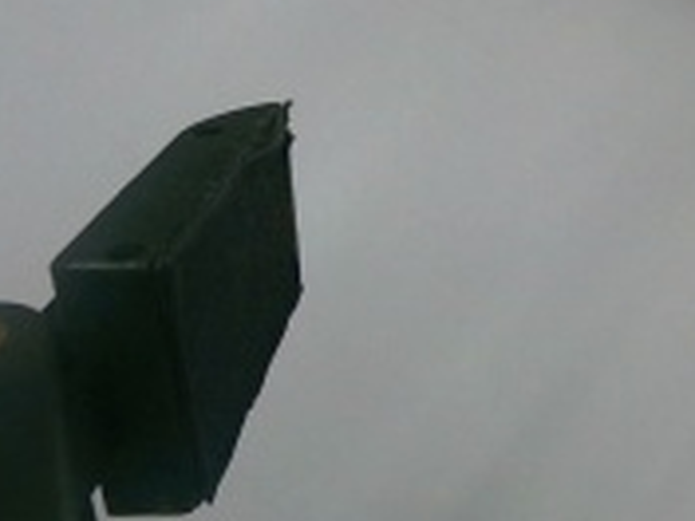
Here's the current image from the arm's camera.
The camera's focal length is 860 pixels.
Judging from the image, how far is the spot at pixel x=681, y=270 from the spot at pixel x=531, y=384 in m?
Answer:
0.056 meters
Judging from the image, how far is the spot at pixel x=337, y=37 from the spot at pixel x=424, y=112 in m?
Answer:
0.043 meters
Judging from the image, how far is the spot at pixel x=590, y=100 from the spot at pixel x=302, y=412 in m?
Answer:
0.133 meters
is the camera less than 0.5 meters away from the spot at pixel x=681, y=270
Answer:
Yes
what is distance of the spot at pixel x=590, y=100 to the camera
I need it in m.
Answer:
0.263 meters
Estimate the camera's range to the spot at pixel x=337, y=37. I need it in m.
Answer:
0.284 meters
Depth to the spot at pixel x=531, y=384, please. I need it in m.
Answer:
0.213 meters
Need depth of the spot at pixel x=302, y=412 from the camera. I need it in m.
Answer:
0.214 meters
